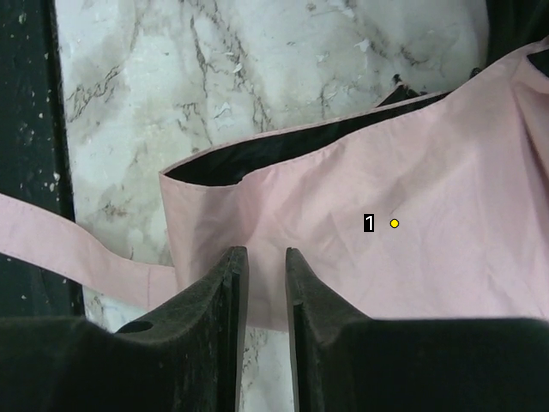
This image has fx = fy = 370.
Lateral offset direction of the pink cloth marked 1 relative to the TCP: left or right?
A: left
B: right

B

